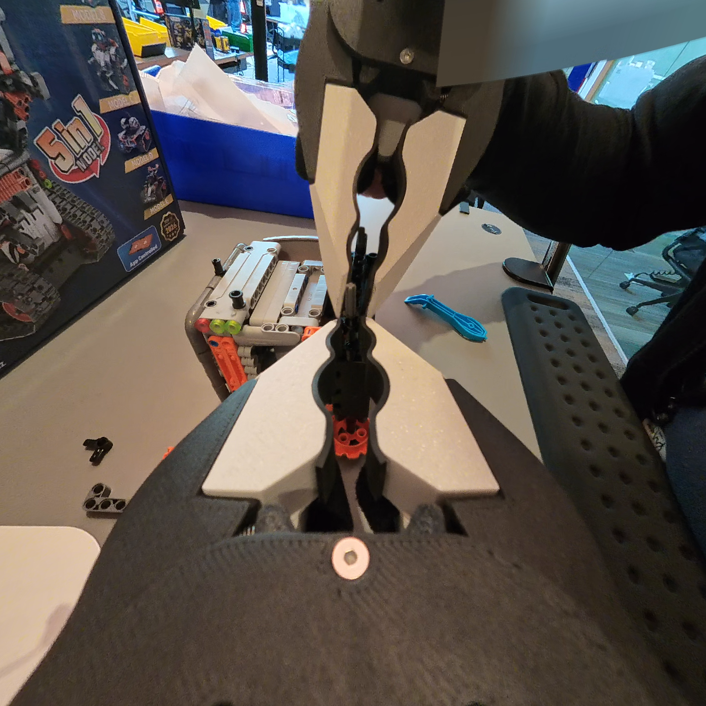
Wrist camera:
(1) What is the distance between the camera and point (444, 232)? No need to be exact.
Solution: 48 centimetres or so.
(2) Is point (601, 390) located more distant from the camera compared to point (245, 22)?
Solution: nope
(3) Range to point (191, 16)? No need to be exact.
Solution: Somewhere near 209 centimetres.
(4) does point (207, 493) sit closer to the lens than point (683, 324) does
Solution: yep
